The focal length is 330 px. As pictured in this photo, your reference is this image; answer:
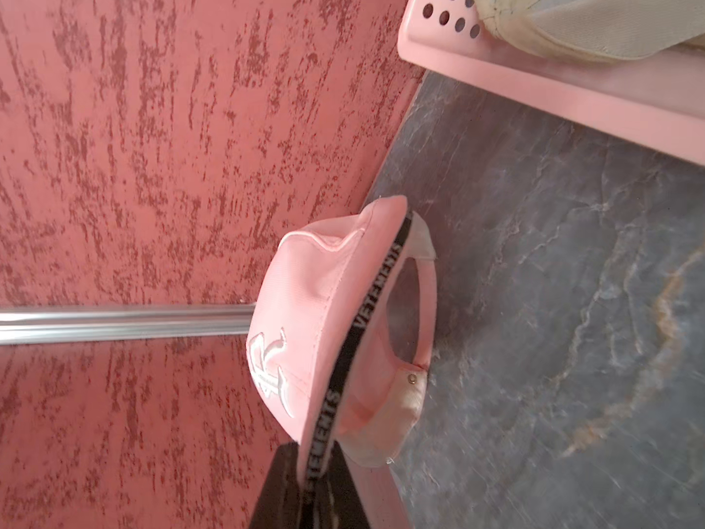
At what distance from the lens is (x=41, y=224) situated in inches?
12.66

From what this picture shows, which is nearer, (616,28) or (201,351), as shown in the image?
(616,28)

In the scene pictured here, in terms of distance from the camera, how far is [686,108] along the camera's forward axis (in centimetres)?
18.8

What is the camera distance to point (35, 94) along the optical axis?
0.251 meters

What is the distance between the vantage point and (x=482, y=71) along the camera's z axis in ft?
0.633

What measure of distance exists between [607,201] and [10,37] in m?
0.431

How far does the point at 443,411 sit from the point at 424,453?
0.051m

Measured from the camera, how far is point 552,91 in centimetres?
16.2

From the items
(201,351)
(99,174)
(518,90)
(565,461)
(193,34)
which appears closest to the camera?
(518,90)

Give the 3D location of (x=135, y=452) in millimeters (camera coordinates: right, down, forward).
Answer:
(-258, 210, 356)

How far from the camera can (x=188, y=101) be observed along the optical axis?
30.6 centimetres

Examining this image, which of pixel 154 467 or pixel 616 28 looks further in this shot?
pixel 154 467

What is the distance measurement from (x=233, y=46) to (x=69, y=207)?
23.8cm

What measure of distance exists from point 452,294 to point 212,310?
368 millimetres

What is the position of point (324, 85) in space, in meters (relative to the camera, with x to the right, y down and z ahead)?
(-0.032, -0.177, 0.350)

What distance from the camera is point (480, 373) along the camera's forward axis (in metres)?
0.284

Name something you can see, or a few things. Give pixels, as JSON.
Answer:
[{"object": "pink cap", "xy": [300, 306]}]

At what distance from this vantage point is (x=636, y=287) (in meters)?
0.204
